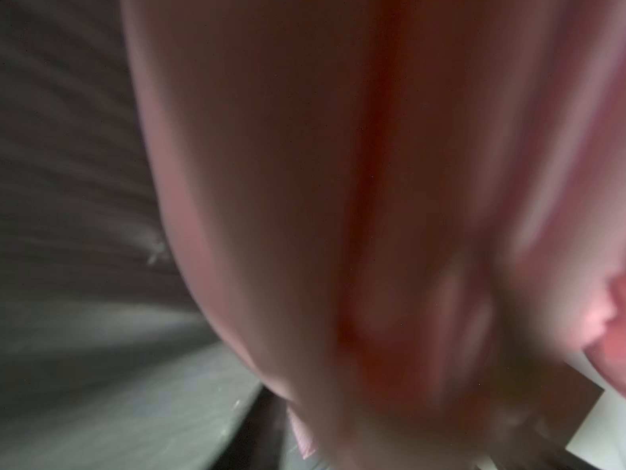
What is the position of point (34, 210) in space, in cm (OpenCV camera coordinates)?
(-4.6, -0.4, 4.7)

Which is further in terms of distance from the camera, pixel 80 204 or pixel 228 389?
pixel 228 389

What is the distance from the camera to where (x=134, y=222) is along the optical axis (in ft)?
0.192

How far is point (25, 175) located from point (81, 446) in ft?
0.229

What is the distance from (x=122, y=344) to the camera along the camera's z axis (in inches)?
2.74

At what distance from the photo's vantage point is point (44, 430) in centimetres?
6.6

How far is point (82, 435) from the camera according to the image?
0.074 metres

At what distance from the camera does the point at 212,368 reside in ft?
0.317

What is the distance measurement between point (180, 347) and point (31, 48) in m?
0.070

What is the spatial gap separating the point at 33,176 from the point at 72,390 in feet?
0.160

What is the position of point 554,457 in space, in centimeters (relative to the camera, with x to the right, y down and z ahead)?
(6.2, 5.3, 6.6)

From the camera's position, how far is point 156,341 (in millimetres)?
76

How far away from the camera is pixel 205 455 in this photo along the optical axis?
11.9 centimetres

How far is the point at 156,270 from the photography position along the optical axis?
67 mm

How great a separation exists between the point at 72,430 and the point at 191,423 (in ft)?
0.130

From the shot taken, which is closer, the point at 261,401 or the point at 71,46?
the point at 71,46

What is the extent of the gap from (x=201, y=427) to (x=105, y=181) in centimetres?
9.7

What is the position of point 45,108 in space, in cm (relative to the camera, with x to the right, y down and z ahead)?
(-4.0, -1.8, 4.2)

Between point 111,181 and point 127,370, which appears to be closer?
point 111,181

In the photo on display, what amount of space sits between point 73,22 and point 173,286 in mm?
52

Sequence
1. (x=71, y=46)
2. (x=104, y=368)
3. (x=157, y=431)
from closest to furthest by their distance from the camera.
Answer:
(x=71, y=46) → (x=104, y=368) → (x=157, y=431)

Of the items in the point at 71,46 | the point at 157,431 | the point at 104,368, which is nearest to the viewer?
the point at 71,46

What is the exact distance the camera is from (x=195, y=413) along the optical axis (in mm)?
101
